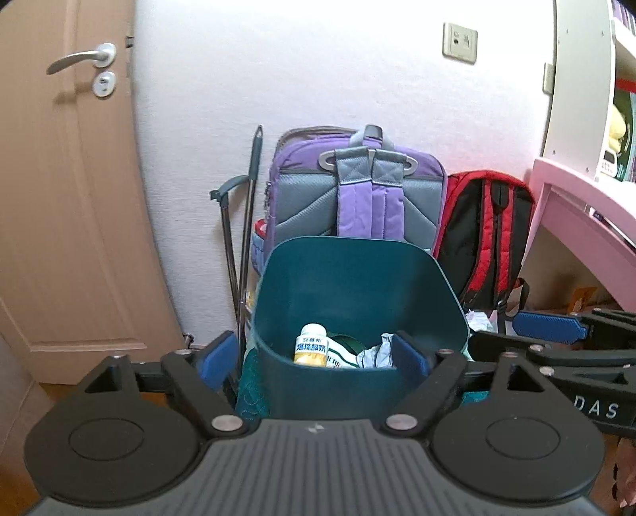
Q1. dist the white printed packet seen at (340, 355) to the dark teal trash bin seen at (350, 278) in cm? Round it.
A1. 13

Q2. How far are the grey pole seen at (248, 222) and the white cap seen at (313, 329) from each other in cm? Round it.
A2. 32

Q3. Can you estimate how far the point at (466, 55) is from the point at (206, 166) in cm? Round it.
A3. 65

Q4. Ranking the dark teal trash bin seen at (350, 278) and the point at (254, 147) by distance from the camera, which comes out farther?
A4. point at (254, 147)

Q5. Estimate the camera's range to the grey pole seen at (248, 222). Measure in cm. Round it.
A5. 65

